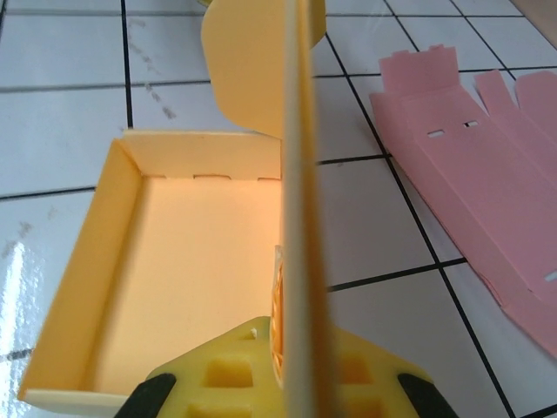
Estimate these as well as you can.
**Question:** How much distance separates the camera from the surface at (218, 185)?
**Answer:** 0.240 meters

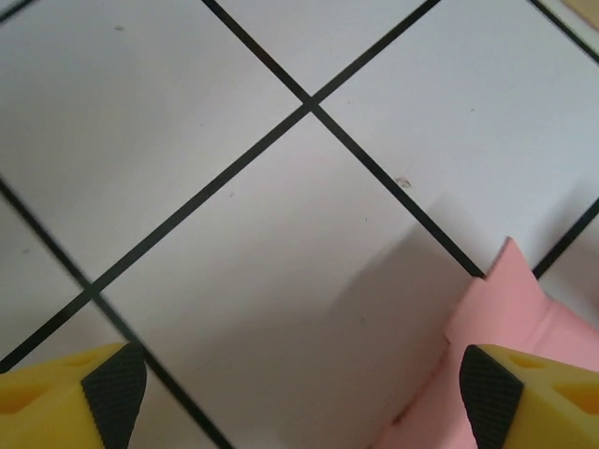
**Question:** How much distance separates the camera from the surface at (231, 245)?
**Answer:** 0.126 meters

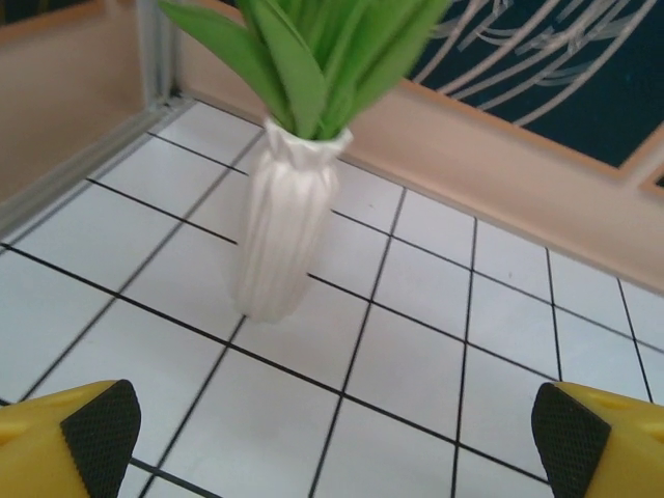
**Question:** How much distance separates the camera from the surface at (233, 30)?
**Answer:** 0.163 meters

